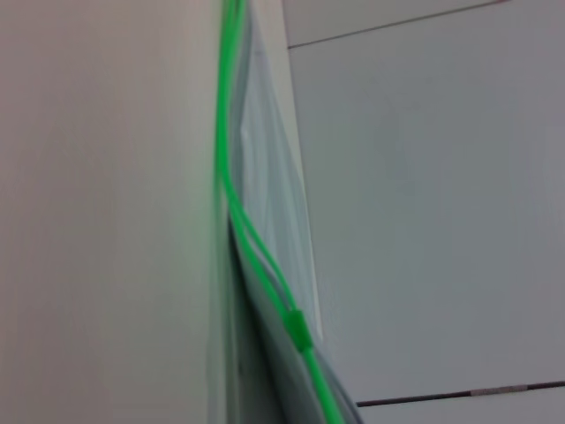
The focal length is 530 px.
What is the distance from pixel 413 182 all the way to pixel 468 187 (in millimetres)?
48

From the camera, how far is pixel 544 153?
0.490 meters

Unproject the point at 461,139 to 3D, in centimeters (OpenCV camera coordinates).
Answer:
(16.3, -7.0, 50.9)

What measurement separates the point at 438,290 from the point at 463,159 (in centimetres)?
12.8

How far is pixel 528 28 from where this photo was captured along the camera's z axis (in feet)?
1.778

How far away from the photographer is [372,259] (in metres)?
0.478

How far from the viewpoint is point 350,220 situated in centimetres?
49.3

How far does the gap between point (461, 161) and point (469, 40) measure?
13.5cm

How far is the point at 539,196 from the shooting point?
1.558 feet

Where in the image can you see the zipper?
[232, 191]

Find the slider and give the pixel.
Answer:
(300, 329)

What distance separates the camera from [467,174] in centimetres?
49.4

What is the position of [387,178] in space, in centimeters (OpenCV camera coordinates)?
(9.3, -3.2, 50.4)

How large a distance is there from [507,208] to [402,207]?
0.090m

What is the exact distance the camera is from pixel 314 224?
0.496 metres

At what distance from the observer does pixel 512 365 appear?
16.92 inches
